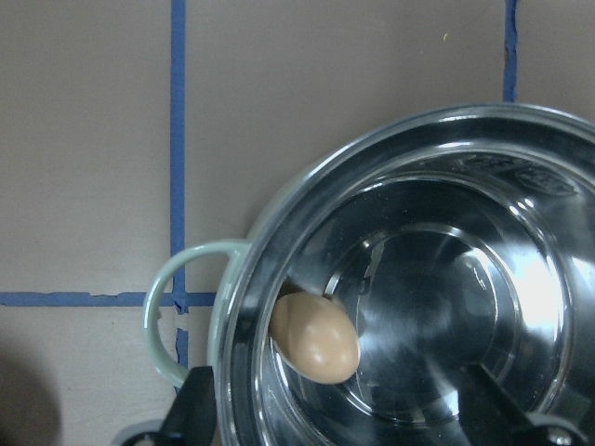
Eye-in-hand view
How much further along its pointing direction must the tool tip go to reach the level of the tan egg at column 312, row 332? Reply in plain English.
Along where the gripper points, the separation between its tips and the tan egg at column 312, row 332 is 0.076 metres.
